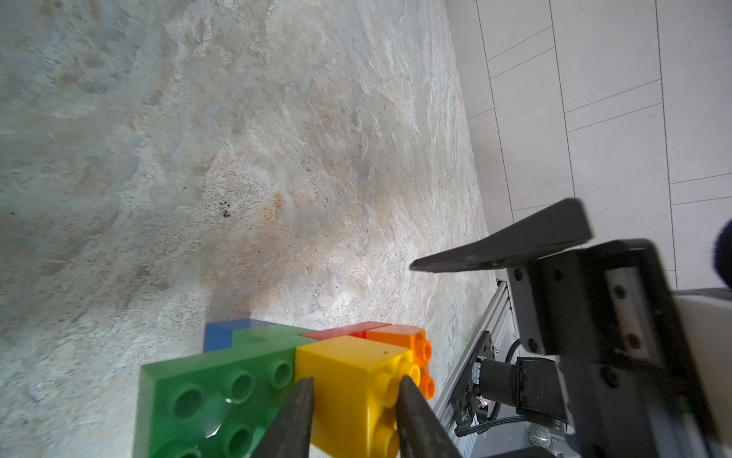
If a person looks straight into the lens, is the small green brick @ (212,398) on their right side relative to the yellow brick @ (357,369)?
Answer: Yes
Keeping the small green brick @ (212,398) visible while masking the yellow brick @ (357,369), from which side of the image should a card slide in: left or right?
Answer: Right
